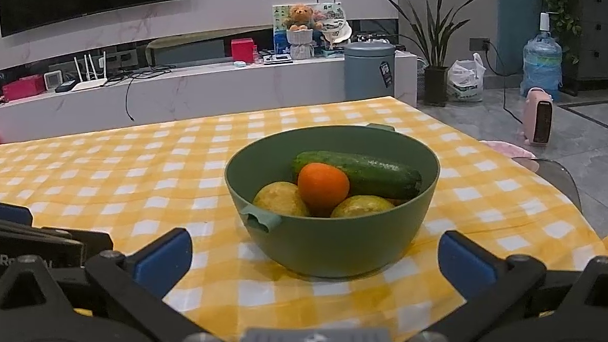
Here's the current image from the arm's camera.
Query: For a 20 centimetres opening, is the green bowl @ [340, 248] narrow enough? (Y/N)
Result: Y
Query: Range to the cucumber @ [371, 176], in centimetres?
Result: About 33.2 centimetres
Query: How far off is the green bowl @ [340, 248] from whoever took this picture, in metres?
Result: About 0.280 metres
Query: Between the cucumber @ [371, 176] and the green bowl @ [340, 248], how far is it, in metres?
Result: About 0.078 metres
